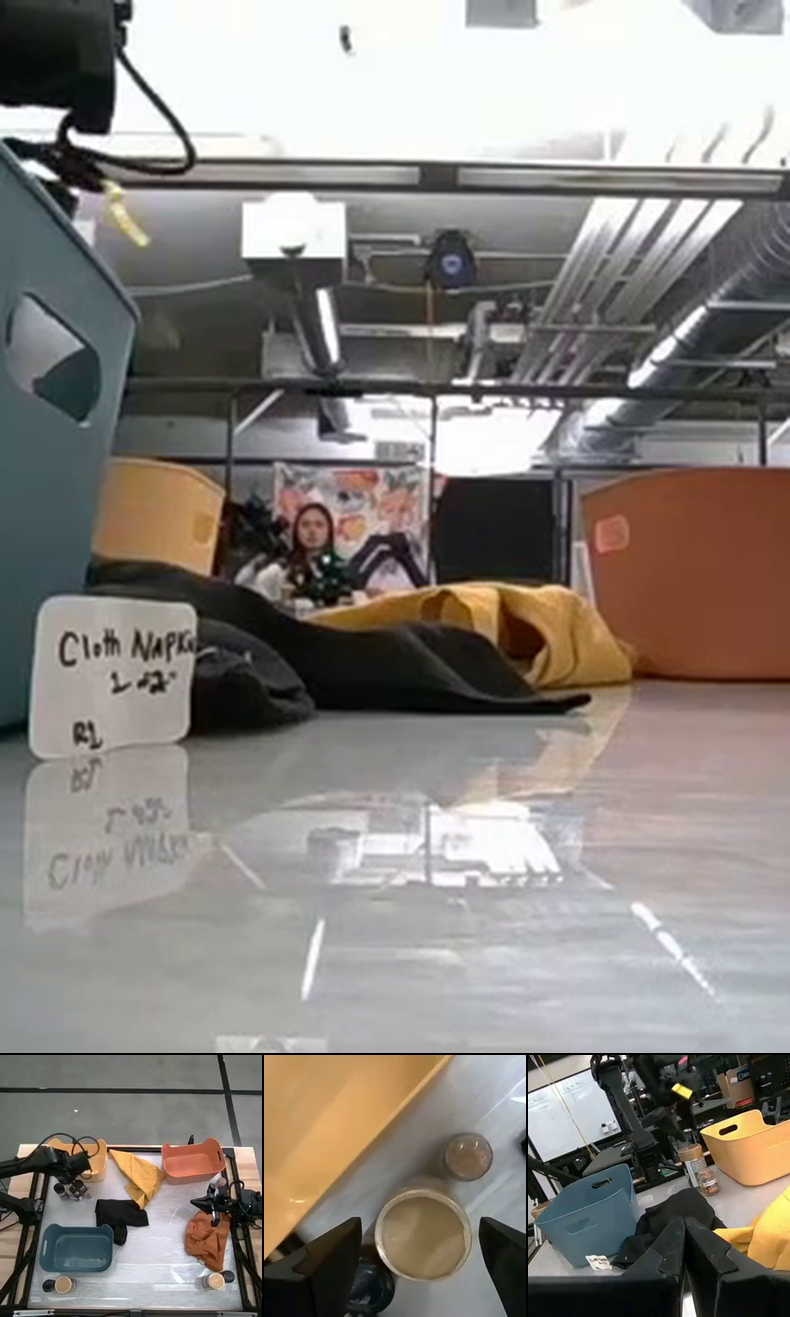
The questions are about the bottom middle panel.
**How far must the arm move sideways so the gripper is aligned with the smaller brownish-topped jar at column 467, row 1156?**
Right by 0.04 meters.

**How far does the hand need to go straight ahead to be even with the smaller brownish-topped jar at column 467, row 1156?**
0.08 meters.

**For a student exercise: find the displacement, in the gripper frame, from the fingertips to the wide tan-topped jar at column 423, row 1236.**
Right by 0.00 meters; down by 0.02 meters; forward by 0.03 meters.

